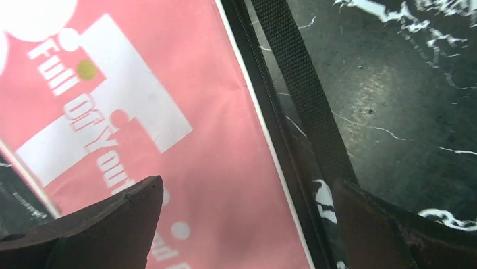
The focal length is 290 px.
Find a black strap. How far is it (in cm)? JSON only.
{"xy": [297, 52], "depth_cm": 17.2}
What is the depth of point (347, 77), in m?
0.173
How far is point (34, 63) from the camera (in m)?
0.172
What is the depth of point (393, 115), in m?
0.175
